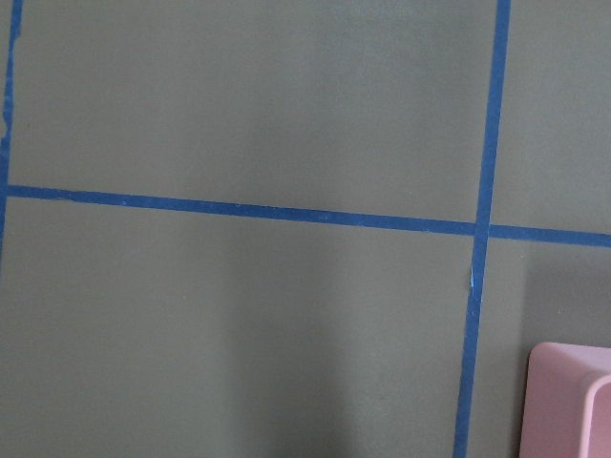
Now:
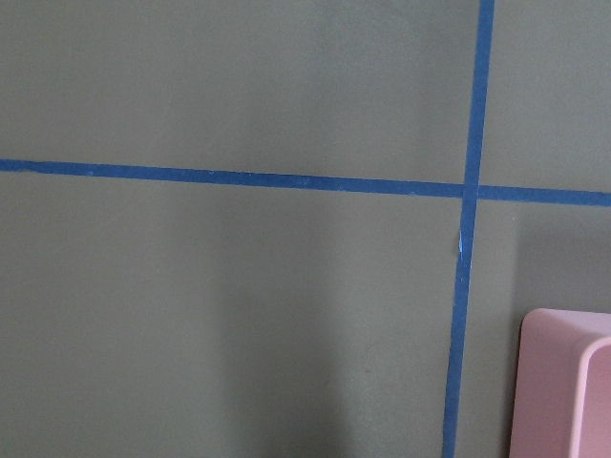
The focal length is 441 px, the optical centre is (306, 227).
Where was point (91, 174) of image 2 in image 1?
[124, 204]
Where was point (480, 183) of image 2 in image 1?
[491, 223]
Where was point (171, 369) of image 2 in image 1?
[193, 391]
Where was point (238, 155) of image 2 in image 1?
[263, 190]
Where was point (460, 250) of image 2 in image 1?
[471, 285]
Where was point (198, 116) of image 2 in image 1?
[226, 153]
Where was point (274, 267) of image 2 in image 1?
[294, 296]
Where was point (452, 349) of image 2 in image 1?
[462, 379]
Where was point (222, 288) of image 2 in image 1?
[245, 315]
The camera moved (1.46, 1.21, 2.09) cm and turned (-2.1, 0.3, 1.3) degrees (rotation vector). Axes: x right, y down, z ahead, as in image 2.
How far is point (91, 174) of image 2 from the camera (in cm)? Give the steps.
Match in image 1: (124, 204)
Lens distortion: small
With the camera's turn undone = (124, 204) rotated by (2.1, -0.3, -1.3) degrees = (120, 192)
Disparity in x = 120 - 91 = 29 px
Pixels from centre = 120 - 306 = -186 px
Depth = (focal length * move right - pixels from centre * move ahead) / disparity = (441 * 1.46 - (-186) * 2.09) / 29 = (643.86 - (-388.74)) / 29 = 1032.6 / 29 = 35.6 cm
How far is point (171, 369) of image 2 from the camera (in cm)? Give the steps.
Match in image 1: (193, 391)
Lens distortion: small
With the camera's turn undone = (193, 391) rotated by (2.1, -0.3, -1.3) degrees = (196, 376)
Disparity in x = 196 - 171 = 25 px
Pixels from centre = 196 - 306 = -110 px
Depth = (focal length * move right - pixels from centre * move ahead) / disparity = (441 * 1.46 - (-110) * 2.09) / 25 = (643.86 - (-229.9)) / 25 = 873.76 / 25 = 35.0 cm
